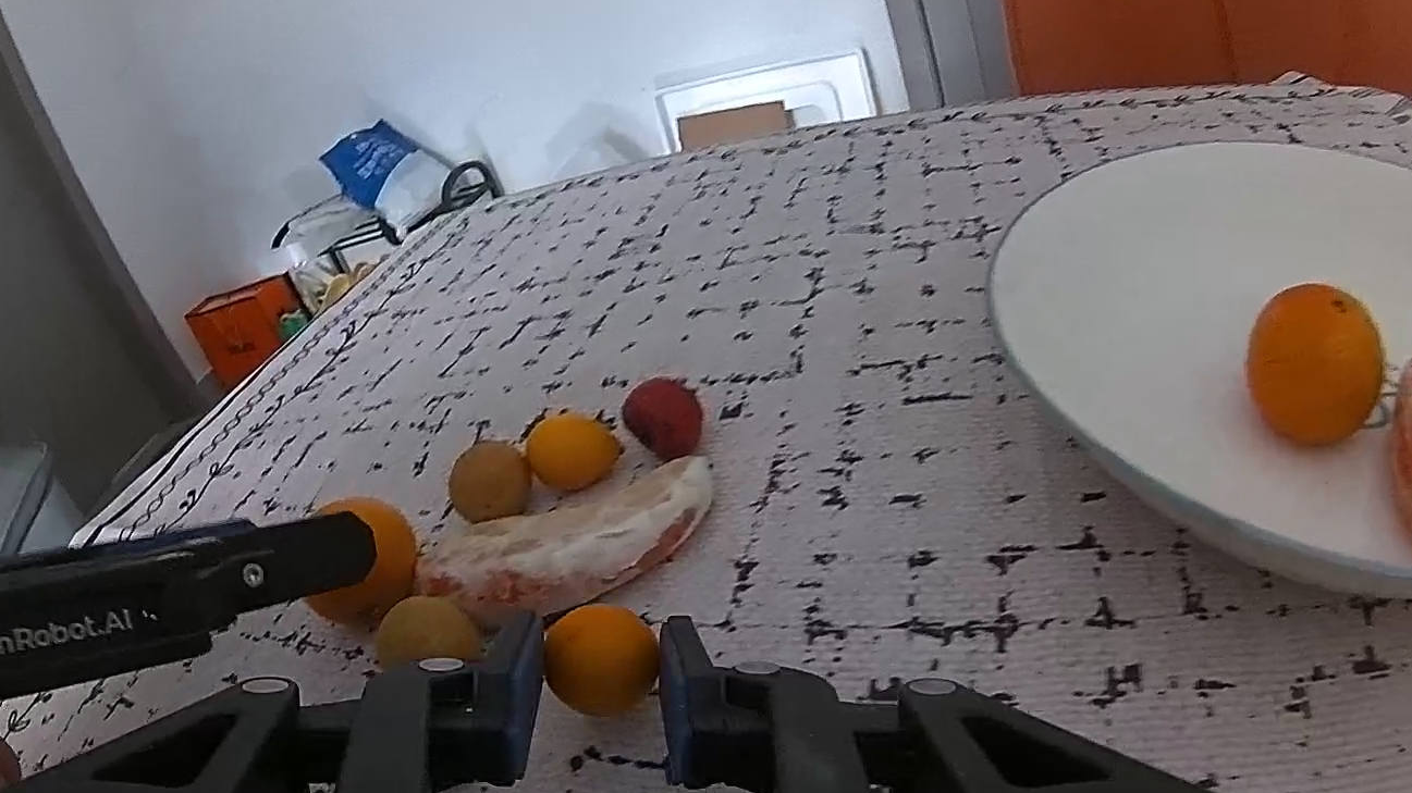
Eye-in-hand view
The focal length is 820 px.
Question: Tell me if the small dark red fruit @ (659, 412) would slide into a 0.05 m opening without touching the sides.
Answer: yes

Question: What is the Euclidean distance between the white plate @ (1130, 285) and the small dark red fruit @ (659, 412) in metres?
Answer: approx. 0.15 m

Question: So which is further, the small dark red fruit @ (659, 412) or the small orange fruit @ (604, 653)?
Answer: the small dark red fruit

